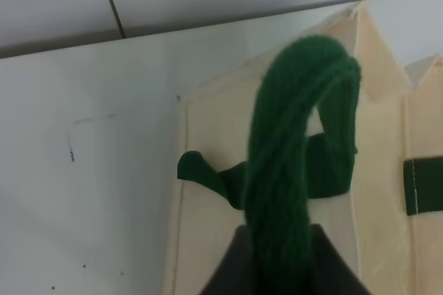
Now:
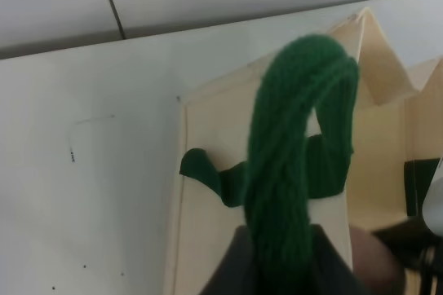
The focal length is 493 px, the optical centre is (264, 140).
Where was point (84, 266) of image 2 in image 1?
[83, 266]
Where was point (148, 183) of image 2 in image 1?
[148, 183]
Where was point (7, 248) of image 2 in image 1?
[7, 248]
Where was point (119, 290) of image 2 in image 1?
[119, 289]
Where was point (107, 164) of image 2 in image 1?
[106, 163]
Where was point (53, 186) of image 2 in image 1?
[53, 185]
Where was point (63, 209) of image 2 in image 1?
[62, 209]
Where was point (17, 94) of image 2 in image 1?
[17, 93]
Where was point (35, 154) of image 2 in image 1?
[35, 153]
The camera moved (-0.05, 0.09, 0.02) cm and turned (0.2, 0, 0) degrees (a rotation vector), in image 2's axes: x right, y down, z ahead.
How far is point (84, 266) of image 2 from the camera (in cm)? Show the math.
Match in image 1: (83, 266)
Lens distortion: small
With the camera's turn undone = (83, 266) rotated by (-0.2, 0, 0) degrees = (83, 268)
Shift in y = 268 - 266 = 2 px, too small to triangulate
Depth by eye ≈ 45.5 cm
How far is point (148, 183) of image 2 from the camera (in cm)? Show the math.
Match in image 1: (148, 183)
Lens distortion: small
With the camera's turn undone = (148, 183) rotated by (-0.2, 0, 0) degrees = (148, 185)
Shift in y = 185 - 183 = 2 px, too small to triangulate
Depth by eye ≈ 47.7 cm
